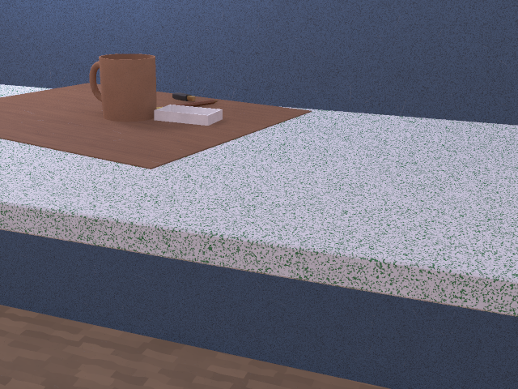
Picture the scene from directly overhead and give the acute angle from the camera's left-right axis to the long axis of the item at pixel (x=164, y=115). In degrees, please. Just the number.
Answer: 21
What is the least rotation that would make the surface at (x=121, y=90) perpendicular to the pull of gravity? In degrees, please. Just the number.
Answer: 90
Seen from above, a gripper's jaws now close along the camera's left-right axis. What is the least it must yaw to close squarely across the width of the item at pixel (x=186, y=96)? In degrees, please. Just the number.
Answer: 51
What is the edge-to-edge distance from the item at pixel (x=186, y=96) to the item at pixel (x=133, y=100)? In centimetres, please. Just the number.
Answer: 11
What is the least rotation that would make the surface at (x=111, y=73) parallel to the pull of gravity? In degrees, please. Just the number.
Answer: 0
